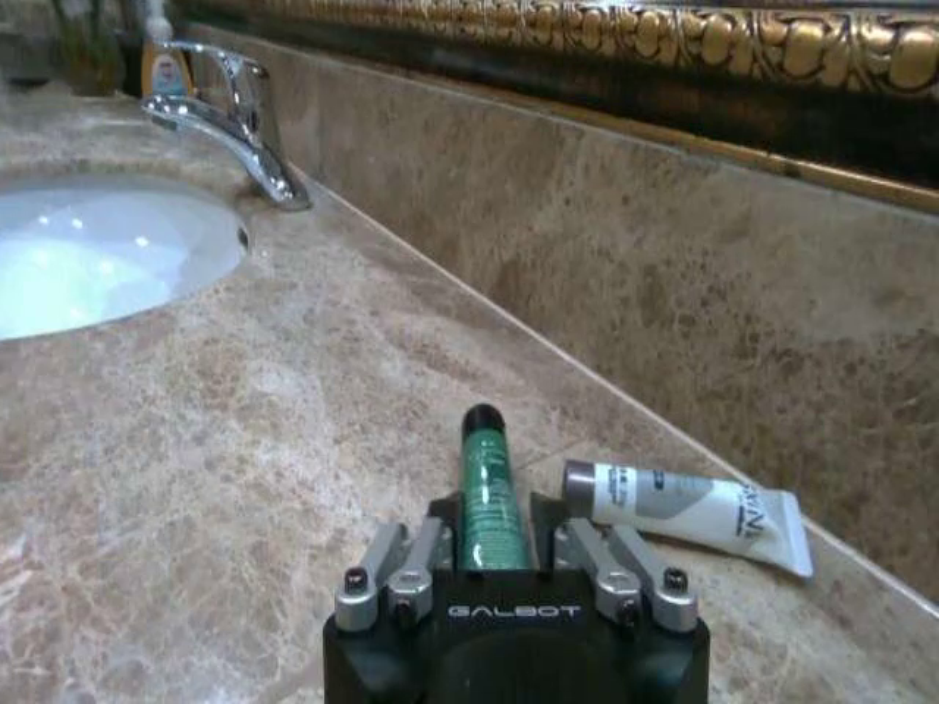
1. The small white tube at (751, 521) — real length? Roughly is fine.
11 cm
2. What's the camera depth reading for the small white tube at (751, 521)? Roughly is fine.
22 cm
